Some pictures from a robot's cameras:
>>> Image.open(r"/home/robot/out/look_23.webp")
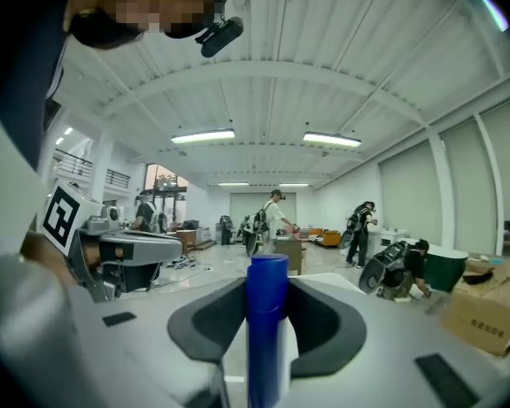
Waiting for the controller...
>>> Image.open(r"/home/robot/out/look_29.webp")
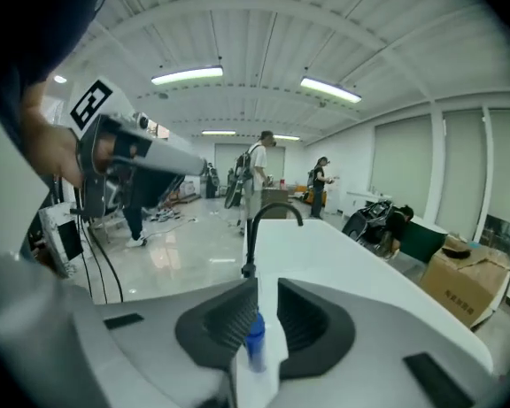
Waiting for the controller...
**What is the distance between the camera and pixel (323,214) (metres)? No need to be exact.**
3.9 m

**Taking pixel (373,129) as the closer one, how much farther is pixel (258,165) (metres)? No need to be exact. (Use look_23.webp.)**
2.4 m

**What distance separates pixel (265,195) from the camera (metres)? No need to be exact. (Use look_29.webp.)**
2.4 m

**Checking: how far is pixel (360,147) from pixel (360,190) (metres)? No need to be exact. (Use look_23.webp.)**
1.4 m

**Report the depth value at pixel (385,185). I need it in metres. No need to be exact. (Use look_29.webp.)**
2.4 m

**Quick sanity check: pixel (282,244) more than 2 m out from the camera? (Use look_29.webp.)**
no

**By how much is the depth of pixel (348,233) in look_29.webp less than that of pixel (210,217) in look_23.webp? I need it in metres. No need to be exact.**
5.0 m

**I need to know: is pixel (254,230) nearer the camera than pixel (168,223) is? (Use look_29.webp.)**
yes

